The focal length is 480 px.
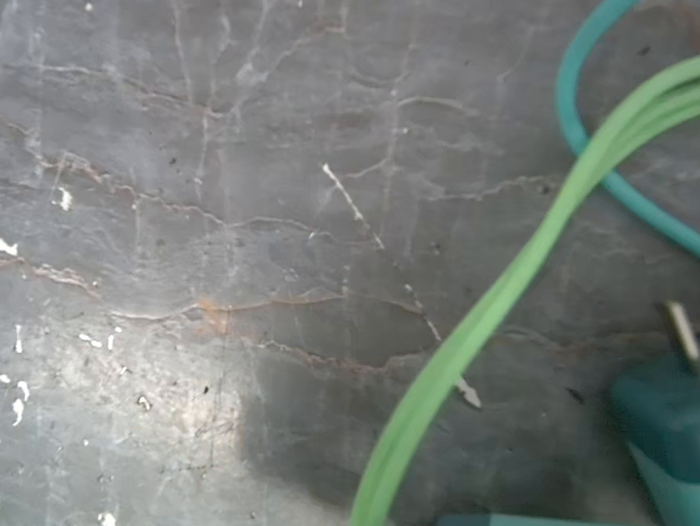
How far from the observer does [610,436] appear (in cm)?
12.0

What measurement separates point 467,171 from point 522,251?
22mm

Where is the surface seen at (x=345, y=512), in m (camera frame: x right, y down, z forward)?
(-0.002, 0.062, 0.123)

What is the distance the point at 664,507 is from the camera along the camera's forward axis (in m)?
0.105

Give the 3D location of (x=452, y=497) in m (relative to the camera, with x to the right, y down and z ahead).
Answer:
(0.026, 0.057, 0.122)

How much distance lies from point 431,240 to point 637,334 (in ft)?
0.173

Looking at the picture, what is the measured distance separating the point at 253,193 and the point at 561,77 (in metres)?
0.074

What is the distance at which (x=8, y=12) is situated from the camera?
4.58 inches

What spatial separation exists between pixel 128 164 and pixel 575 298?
0.372 feet

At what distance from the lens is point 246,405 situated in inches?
4.78

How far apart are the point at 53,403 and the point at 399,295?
0.321 feet

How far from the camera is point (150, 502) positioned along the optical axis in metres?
0.124

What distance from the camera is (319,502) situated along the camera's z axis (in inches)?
4.83

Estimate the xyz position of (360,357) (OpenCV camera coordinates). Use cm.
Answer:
(0.2, 2.3, 12.0)

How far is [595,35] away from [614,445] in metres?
0.089

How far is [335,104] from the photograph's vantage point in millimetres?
116

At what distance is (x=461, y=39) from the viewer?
4.52 inches

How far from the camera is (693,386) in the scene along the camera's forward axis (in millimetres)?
100
